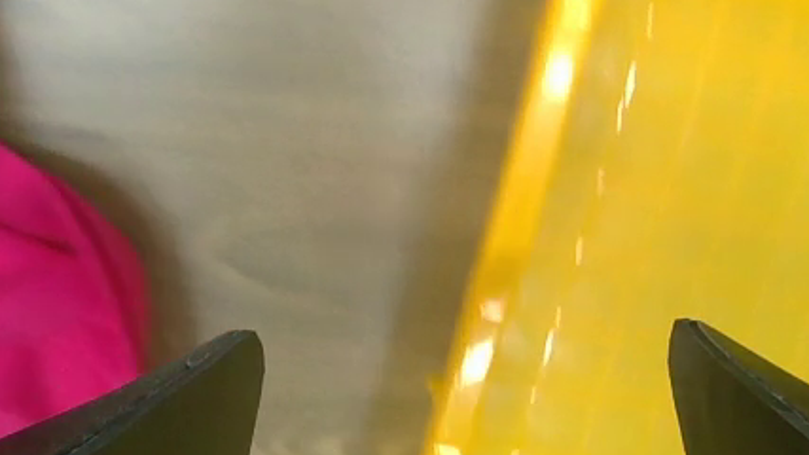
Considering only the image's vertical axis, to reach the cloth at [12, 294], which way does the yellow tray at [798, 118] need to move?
down
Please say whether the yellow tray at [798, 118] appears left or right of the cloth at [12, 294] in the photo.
right
